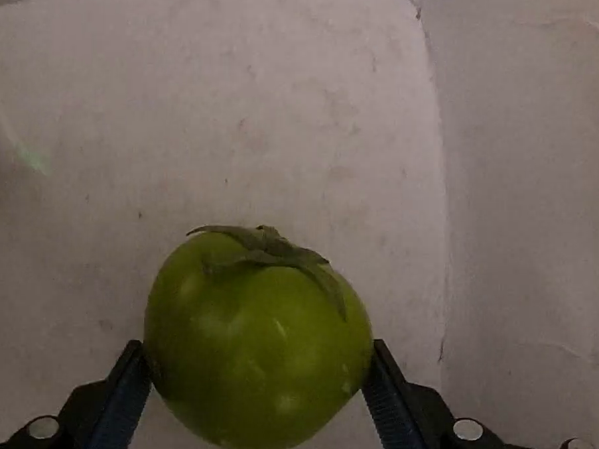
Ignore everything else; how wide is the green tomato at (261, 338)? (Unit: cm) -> 5.9 centimeters
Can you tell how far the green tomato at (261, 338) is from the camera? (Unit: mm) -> 87 millimeters
